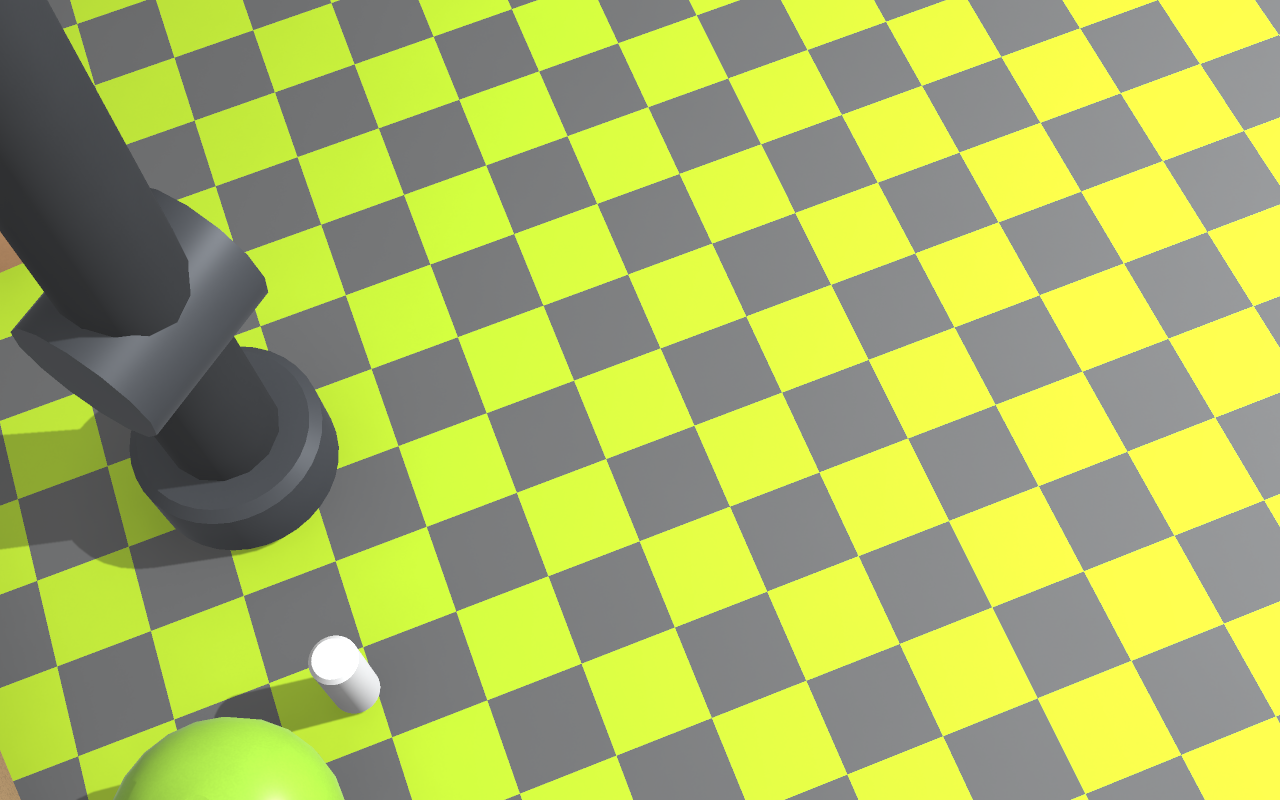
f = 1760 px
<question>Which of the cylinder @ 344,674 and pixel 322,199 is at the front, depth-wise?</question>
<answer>In this photo, of the cylinder @ 344,674 and pixel 322,199, the one closer to the camera is the cylinder @ 344,674.</answer>
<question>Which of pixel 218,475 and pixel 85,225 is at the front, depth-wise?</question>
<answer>In this photo, of pixel 218,475 and pixel 85,225, the one closer to the camera is pixel 85,225.</answer>
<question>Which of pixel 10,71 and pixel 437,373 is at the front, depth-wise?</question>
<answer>In this photo, of pixel 10,71 and pixel 437,373, the one closer to the camera is pixel 10,71.</answer>
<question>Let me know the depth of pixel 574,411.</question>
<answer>Pixel 574,411 sits 690 mm from the camera.</answer>
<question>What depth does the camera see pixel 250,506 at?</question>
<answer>By my estimate, pixel 250,506 is 646 mm from the camera.</answer>
